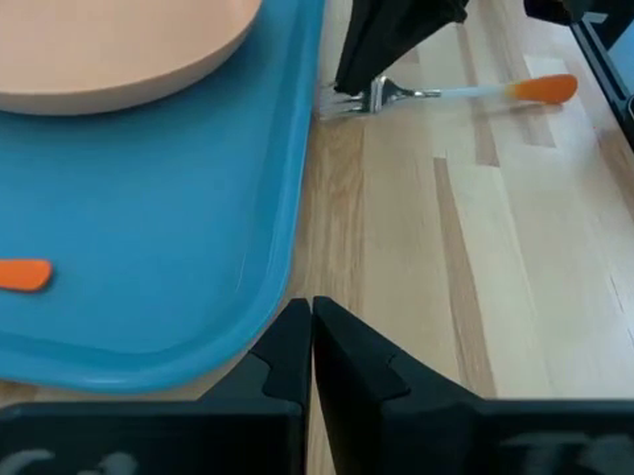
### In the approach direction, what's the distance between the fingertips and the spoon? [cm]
8.5 cm

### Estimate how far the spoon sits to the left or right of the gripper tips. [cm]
13.0 cm to the left

